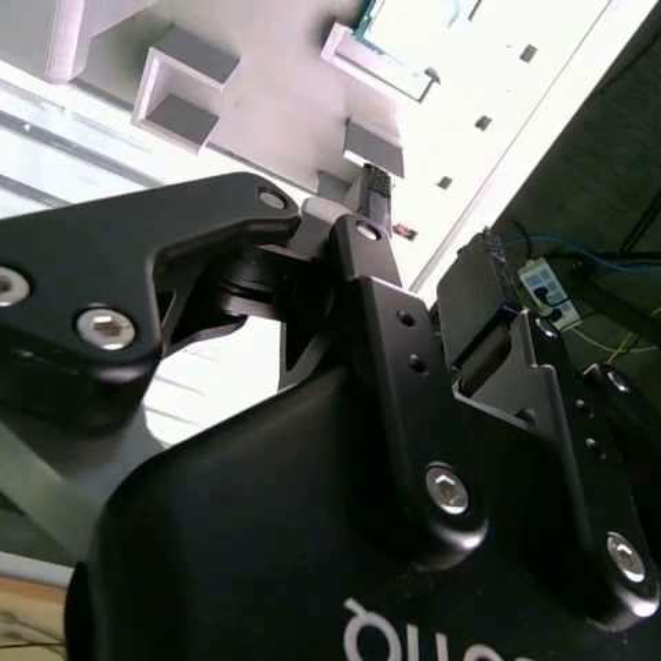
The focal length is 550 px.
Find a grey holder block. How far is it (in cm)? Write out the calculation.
Pixel: (187, 72)
Edges: (160, 134), (203, 42)
Span in pixels = √((203 - 160)² + (134 - 42)²) = 102 px
Real span ≈ 4.8 cm
Distance = focal length · real span / span in pixels = 550 · 4.8 / 102 = 25.9 cm
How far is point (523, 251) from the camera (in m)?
1.323
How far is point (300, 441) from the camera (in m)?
0.073
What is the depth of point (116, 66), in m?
0.274
